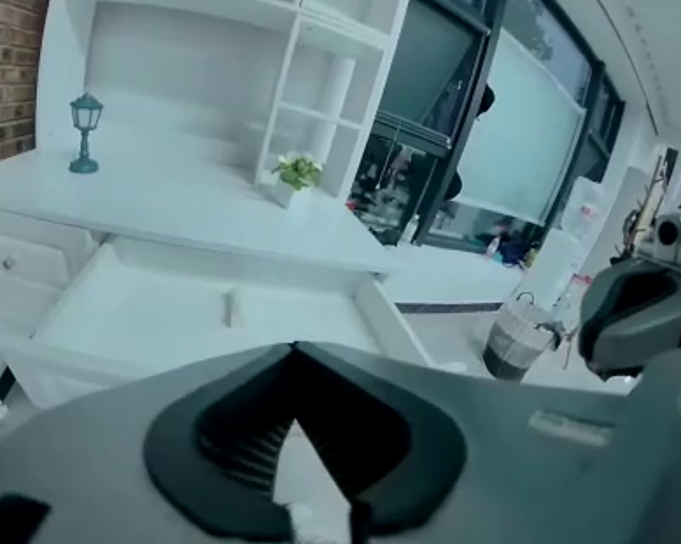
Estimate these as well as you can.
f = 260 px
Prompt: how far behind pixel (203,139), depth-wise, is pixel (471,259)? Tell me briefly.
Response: The camera's distance to pixel (471,259) is greater than its distance to pixel (203,139) by 135 centimeters.

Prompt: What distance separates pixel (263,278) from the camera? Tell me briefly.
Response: Looking through the camera, pixel (263,278) is about 54 centimeters away.

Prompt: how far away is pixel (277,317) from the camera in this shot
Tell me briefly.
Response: In this image, the depth of pixel (277,317) is roughly 51 centimeters.

